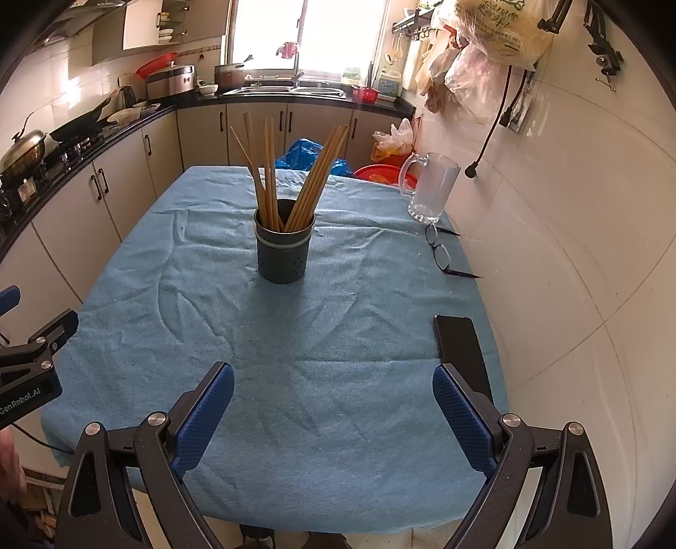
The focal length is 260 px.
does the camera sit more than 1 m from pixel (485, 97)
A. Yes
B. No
B.
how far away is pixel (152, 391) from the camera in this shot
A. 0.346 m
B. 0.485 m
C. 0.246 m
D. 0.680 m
C.
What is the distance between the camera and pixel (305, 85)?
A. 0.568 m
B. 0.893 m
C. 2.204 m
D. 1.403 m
D.
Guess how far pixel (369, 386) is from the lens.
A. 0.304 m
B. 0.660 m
A.
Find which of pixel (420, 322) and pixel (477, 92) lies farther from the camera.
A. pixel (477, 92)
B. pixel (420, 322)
A.
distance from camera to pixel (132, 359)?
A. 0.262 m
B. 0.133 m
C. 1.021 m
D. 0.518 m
A.
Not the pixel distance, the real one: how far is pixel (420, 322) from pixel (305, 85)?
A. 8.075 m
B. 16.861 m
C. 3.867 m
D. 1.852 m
D.
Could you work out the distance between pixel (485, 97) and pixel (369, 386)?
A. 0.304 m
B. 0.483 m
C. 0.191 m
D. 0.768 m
D.
